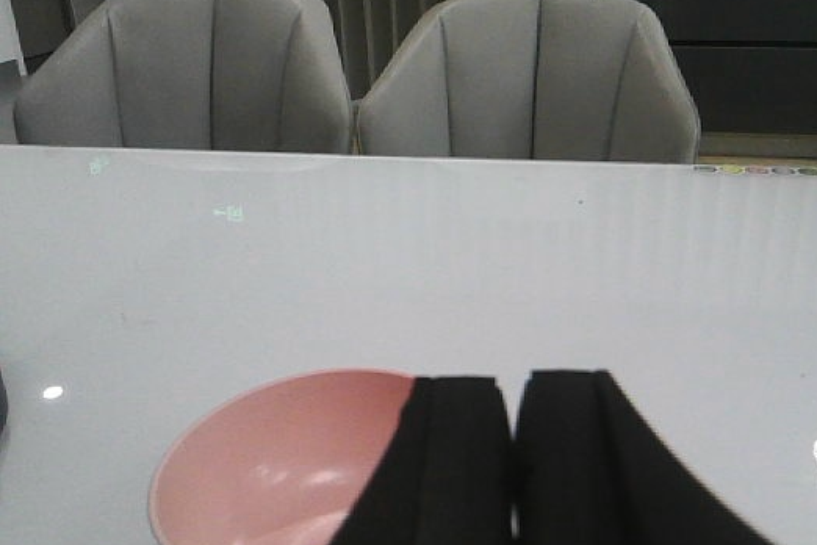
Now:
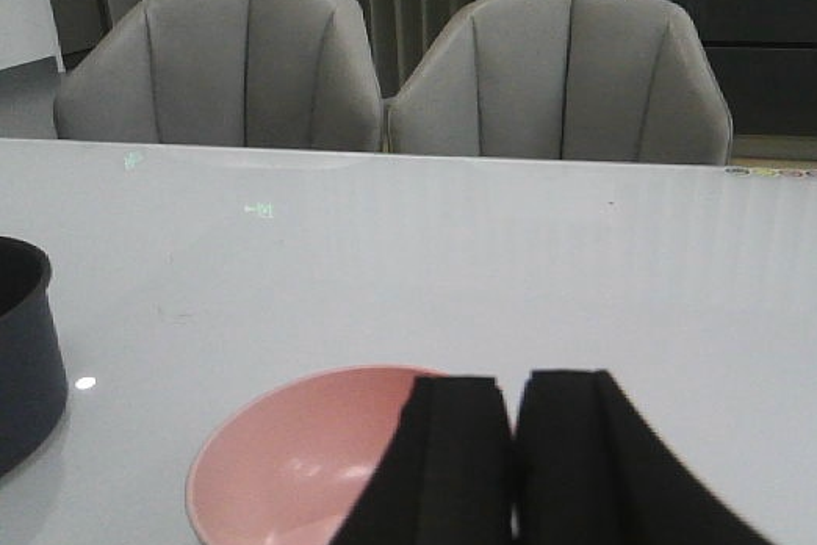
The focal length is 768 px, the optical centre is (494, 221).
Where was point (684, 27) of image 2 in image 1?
[651, 26]
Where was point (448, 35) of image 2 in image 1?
[417, 35]
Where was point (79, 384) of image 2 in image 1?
[45, 393]
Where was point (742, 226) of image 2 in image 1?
[710, 223]
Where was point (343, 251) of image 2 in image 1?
[312, 254]
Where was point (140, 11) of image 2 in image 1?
[102, 13]
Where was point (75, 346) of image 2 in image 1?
[36, 355]
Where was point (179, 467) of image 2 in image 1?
[143, 477]
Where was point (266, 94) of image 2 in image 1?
[233, 96]
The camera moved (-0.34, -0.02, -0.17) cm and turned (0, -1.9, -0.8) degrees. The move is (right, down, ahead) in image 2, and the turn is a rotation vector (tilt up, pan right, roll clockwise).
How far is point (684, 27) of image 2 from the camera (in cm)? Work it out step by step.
In image 1: (651, 26)
Lens distortion: small
Without the rotation = (651, 26) rotated by (0, 1.9, 0.8) degrees = (680, 27)
Disparity in x = 680 − 684 = -4 px, too small to triangulate
Depth by eye ≈ 108.8 cm
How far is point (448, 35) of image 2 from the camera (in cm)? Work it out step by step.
In image 1: (417, 35)
Lens distortion: small
Without the rotation = (417, 35) rotated by (0, 1.9, 0.8) degrees = (445, 35)
Disparity in x = 445 − 448 = -3 px, too small to triangulate
Depth by eye ≈ 114.4 cm
